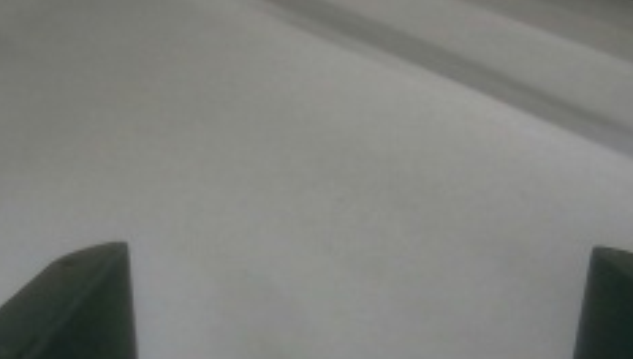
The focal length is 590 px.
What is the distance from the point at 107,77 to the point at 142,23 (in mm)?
32

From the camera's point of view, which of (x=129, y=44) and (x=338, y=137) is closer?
(x=338, y=137)

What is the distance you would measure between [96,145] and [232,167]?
0.048m

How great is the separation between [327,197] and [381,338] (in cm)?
4.8

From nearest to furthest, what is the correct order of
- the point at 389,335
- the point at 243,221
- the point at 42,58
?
the point at 389,335 < the point at 243,221 < the point at 42,58

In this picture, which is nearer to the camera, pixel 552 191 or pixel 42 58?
pixel 552 191

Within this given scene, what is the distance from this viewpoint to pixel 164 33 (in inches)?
9.13

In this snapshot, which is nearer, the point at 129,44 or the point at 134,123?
the point at 134,123

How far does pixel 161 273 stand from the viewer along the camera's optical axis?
16.3 cm

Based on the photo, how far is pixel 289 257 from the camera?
0.540ft

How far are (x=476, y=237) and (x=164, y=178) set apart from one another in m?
0.096

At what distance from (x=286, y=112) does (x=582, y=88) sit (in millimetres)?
98

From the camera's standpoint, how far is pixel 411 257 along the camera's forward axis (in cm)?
16.2

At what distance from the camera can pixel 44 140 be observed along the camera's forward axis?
0.200 metres

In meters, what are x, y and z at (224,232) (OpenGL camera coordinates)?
(-0.027, -0.016, -0.171)

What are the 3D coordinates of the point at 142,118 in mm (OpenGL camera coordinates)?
(-60, 21, -203)

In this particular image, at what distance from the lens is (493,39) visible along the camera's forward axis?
0.713 ft

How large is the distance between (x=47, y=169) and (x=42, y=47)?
6.6 centimetres

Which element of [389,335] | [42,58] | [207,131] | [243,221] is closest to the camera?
[389,335]

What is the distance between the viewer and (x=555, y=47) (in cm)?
21.3

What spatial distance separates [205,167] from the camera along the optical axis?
0.615ft

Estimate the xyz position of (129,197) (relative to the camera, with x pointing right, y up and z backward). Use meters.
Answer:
(-0.058, -0.006, -0.182)

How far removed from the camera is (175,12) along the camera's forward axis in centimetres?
24.1
